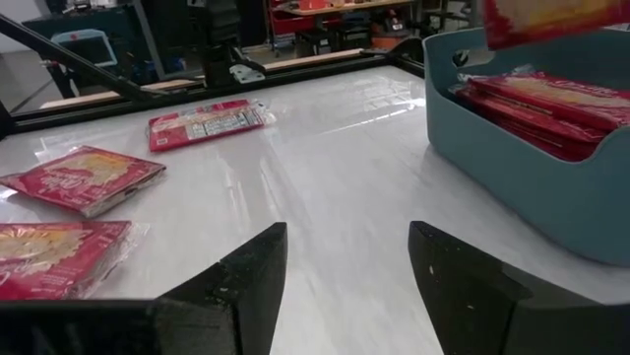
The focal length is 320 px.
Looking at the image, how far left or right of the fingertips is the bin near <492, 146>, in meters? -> It comes to 0.142 meters right.
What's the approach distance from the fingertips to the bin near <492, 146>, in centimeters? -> Estimated 17.2 centimeters.
